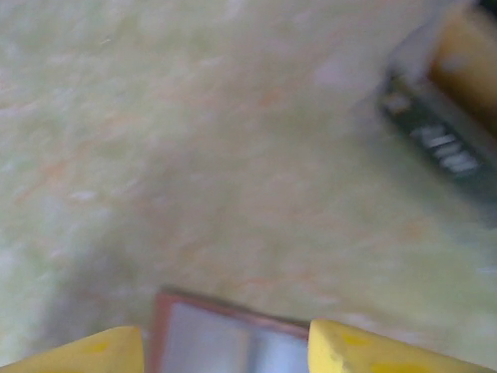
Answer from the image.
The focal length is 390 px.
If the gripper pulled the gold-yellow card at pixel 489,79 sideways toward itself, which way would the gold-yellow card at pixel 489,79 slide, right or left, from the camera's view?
left
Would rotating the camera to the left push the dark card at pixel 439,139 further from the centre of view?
yes
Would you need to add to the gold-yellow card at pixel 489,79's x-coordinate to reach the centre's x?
no
